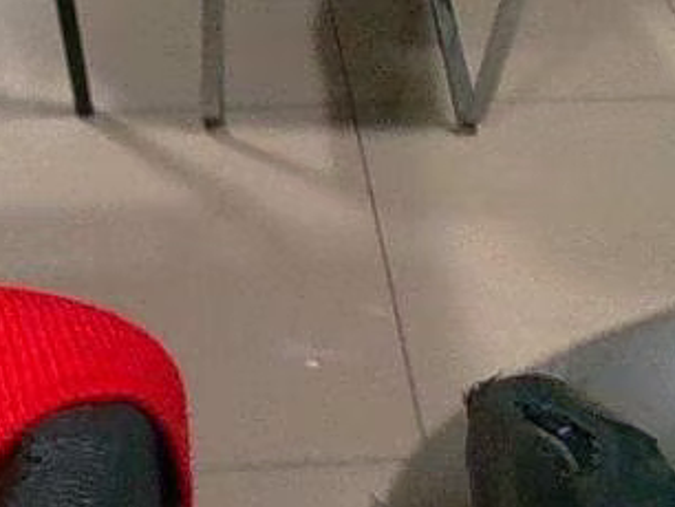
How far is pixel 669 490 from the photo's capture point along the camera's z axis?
0.074 m

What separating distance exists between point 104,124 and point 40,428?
3.770 ft

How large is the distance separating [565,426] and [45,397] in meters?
0.049

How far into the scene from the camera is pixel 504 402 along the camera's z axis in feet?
0.309

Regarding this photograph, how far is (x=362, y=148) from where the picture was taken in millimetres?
1208

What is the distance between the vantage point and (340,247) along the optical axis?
1091mm

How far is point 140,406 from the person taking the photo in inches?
3.40

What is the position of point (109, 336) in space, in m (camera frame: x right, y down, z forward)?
(-0.025, 0.009, 0.095)

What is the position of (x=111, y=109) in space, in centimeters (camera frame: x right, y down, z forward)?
(-30.2, -19.0, 119.7)

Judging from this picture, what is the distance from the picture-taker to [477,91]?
1249 millimetres

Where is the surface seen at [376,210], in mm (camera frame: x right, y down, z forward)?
(45, -50, 1139)

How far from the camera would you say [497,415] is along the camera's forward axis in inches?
3.69

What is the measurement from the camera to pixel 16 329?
90 mm

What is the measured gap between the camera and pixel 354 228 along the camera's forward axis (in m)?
1.115

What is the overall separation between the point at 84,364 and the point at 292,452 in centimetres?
84.4
